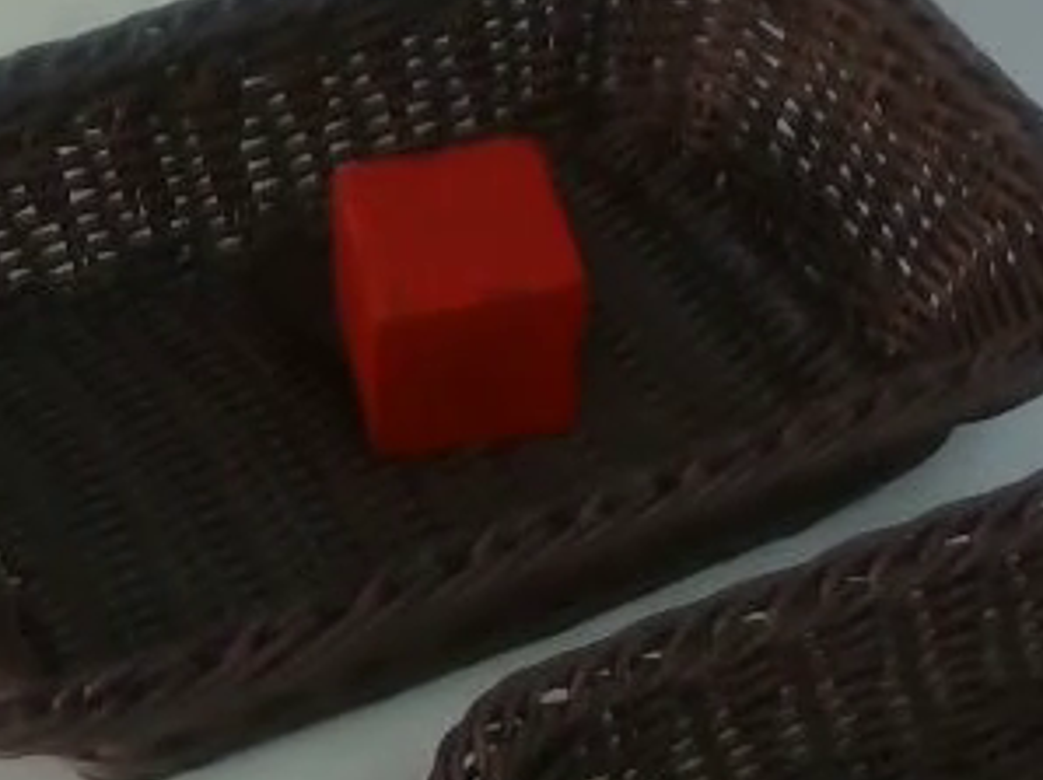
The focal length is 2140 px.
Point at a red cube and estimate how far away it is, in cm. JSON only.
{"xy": [456, 246], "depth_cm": 48.1}
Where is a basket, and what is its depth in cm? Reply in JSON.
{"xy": [29, 292], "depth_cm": 54.6}
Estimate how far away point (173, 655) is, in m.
0.42
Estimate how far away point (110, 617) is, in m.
0.50
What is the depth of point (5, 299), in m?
0.54
